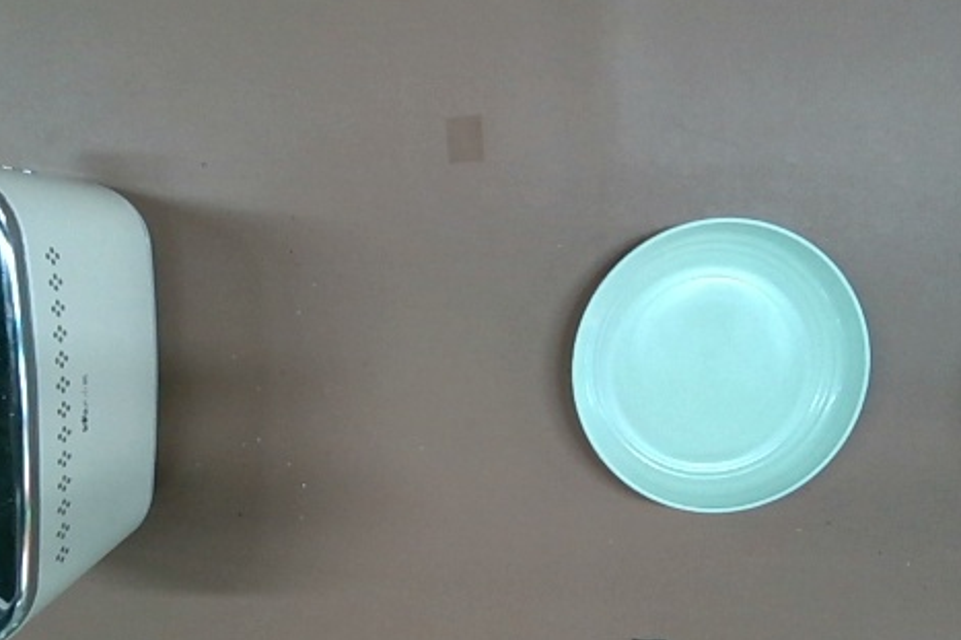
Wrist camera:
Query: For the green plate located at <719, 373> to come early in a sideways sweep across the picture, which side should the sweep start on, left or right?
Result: right
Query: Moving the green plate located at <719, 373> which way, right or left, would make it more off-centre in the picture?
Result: right
